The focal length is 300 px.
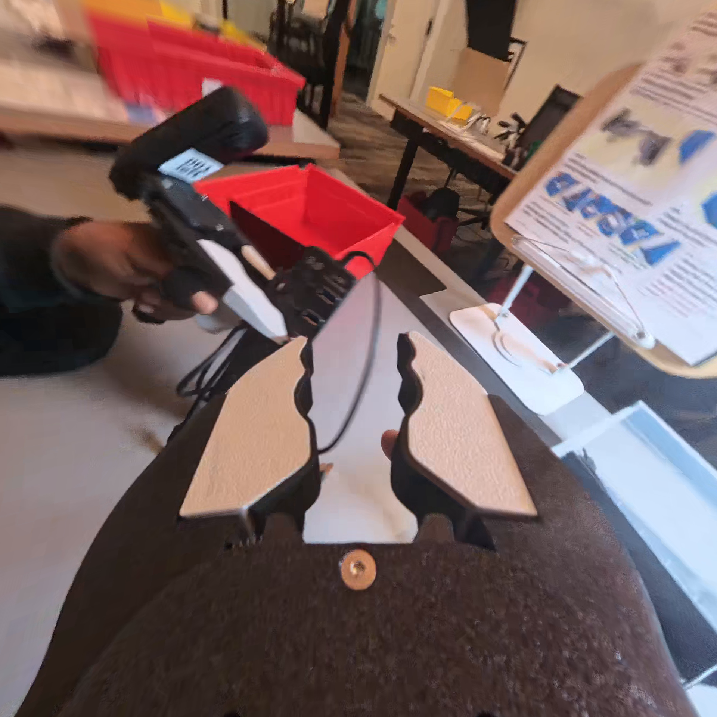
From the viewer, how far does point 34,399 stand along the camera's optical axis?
27.5 cm

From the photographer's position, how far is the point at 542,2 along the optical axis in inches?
134.88

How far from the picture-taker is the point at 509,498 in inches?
2.52

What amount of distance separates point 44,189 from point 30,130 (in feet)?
0.49

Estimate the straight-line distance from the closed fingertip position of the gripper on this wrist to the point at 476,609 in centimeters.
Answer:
11.1

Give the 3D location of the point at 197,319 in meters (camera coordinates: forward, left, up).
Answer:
(0.240, 0.128, 0.031)

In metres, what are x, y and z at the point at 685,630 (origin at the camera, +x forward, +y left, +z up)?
(0.250, -0.272, -0.226)

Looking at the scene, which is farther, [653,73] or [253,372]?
[653,73]

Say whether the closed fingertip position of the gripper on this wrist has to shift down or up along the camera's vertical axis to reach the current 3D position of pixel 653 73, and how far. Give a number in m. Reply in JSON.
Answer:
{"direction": "up", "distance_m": 0.321}

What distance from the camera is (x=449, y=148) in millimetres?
1790

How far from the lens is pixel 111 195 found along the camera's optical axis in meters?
0.49

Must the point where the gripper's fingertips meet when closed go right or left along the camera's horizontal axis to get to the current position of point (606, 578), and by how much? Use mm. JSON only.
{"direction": "right", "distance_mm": 43}

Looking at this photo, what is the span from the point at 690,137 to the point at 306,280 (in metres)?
0.45

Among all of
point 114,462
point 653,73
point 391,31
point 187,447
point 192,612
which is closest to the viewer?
point 192,612

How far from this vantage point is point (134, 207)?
0.49m

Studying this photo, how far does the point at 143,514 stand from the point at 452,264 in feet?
8.03

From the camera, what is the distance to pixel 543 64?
3567mm

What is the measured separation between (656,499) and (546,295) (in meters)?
1.71

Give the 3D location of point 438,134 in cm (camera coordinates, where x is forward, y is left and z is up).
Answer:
(169.6, -45.4, 126.4)

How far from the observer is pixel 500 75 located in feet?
5.11

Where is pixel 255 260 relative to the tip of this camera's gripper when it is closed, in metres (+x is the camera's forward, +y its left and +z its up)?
(0.121, 0.090, 0.079)

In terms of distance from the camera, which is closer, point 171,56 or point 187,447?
point 187,447

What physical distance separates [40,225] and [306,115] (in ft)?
12.77

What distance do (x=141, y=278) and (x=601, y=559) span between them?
0.29 meters

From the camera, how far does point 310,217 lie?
1.966 feet

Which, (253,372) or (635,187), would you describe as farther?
(635,187)

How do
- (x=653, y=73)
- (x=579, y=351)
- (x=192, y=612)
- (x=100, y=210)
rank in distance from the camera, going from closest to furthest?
(x=192, y=612), (x=653, y=73), (x=100, y=210), (x=579, y=351)
